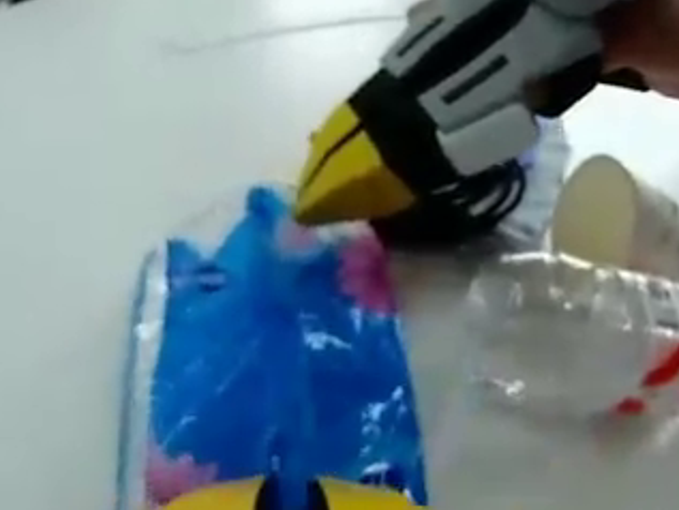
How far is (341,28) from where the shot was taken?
1.542ft

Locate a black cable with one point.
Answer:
(463, 204)

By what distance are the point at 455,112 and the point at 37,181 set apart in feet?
0.826

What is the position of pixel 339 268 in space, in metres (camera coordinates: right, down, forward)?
(0.000, 0.005, 0.171)

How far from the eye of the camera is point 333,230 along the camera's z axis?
0.187 m

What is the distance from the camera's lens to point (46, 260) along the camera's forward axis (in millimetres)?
198

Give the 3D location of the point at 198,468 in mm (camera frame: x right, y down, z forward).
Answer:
(-40, 61, 116)

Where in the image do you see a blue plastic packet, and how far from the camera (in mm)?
(281, 343), 142 mm

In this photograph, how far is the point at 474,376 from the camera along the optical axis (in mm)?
179

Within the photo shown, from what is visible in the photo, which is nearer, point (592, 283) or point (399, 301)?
point (592, 283)

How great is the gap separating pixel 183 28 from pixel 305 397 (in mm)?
467

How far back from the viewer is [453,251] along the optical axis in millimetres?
229

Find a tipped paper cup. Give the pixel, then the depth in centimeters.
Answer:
[624, 226], 17.8 centimeters

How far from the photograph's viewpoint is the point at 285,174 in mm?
261

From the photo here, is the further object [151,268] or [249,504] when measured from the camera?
[151,268]

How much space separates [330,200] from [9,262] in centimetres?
17.3

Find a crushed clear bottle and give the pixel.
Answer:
(613, 354)

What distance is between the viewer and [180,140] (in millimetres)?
280

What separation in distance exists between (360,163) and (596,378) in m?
0.121

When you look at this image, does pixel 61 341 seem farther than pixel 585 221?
No

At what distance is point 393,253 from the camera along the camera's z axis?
223 mm
